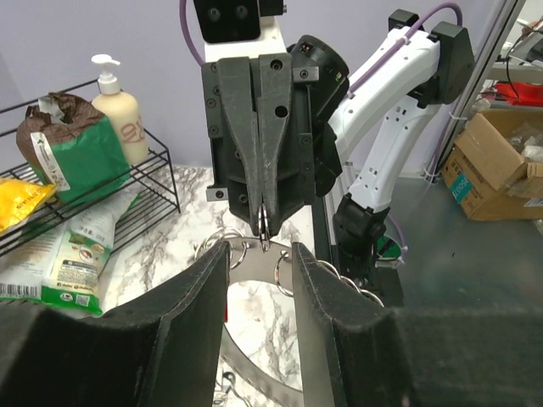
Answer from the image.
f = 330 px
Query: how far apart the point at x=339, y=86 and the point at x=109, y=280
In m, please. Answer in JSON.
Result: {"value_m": 0.531}
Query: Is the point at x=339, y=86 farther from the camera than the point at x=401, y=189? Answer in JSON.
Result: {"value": false}
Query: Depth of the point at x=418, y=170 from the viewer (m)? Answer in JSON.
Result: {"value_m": 0.901}
